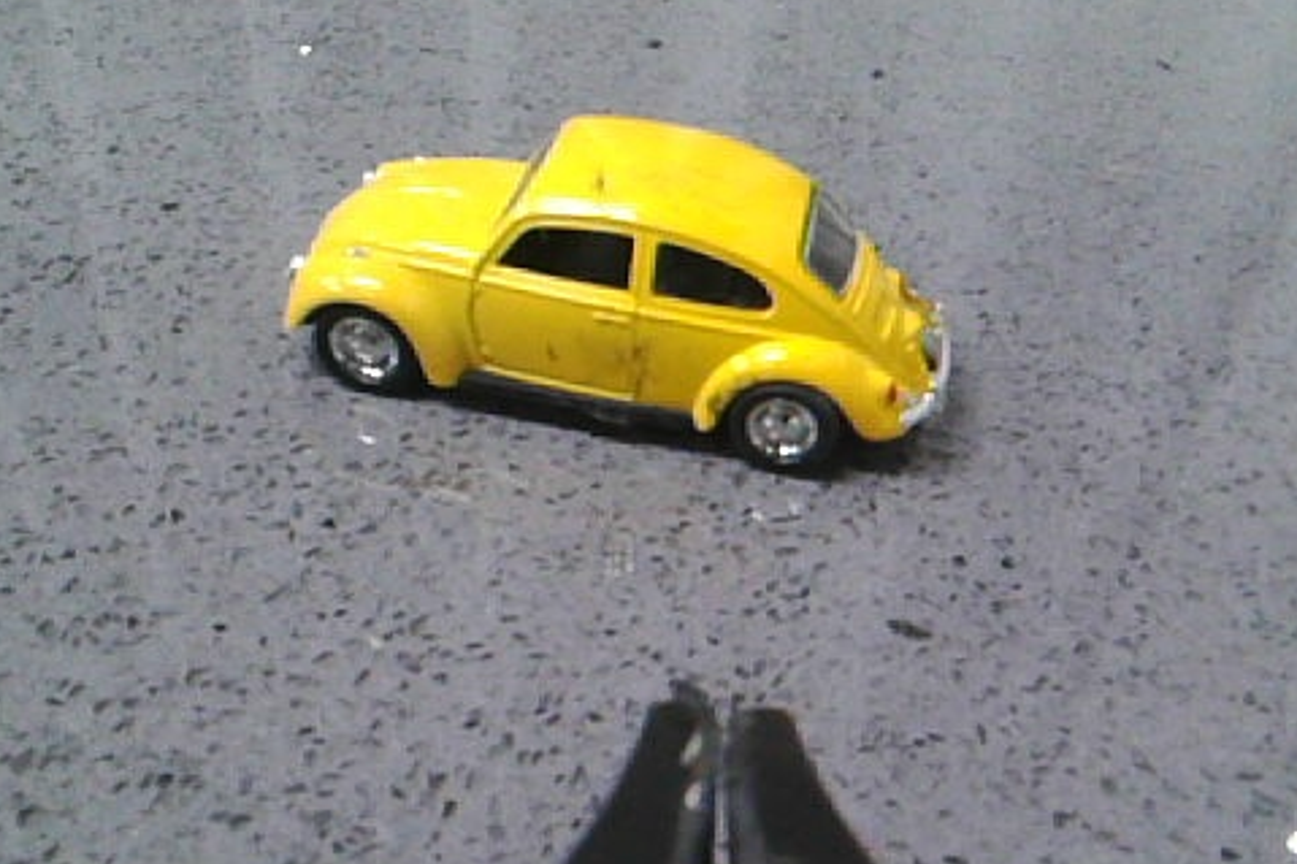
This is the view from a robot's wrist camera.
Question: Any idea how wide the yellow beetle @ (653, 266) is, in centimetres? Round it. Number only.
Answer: 5

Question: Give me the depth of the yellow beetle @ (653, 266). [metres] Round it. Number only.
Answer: 0.20

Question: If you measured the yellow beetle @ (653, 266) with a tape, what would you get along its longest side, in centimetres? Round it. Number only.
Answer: 10

